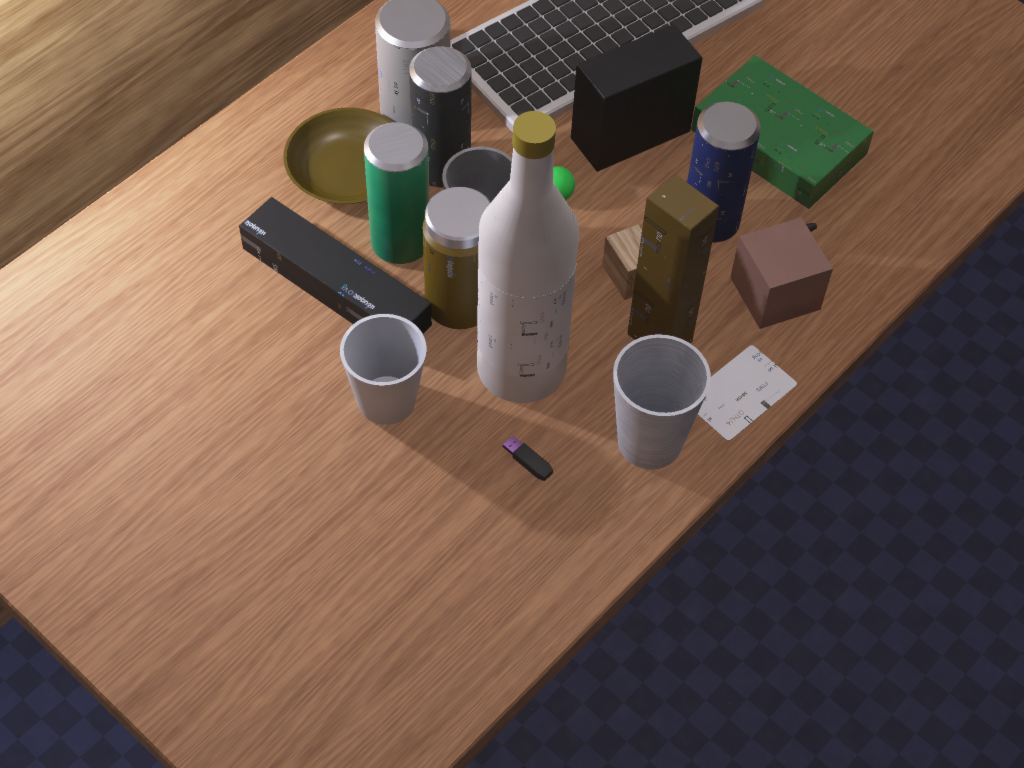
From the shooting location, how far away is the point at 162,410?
1.418 metres

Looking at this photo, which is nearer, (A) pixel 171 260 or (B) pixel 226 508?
(B) pixel 226 508

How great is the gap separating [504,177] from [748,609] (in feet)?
3.246

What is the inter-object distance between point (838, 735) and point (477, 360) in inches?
38.70

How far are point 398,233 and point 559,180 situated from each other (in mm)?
160

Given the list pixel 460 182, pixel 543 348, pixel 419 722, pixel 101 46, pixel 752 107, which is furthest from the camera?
pixel 101 46

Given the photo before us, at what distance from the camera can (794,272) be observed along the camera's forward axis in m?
1.438

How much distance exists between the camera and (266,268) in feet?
4.922

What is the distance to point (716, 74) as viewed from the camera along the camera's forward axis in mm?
1640

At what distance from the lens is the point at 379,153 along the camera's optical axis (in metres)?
1.400

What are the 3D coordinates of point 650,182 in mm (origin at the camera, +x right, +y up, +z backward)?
(127, 184, -1564)

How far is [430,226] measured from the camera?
1370mm

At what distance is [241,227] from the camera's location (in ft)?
4.862

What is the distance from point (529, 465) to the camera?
1.388m

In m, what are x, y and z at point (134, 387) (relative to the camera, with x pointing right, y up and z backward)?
(-0.316, -0.003, -1.429)

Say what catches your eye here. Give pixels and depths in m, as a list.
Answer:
- cup (384, 360): 1.422 m
- box (328, 267): 1.459 m

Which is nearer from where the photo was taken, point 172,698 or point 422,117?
point 172,698

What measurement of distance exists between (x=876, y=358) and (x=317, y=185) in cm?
119.6
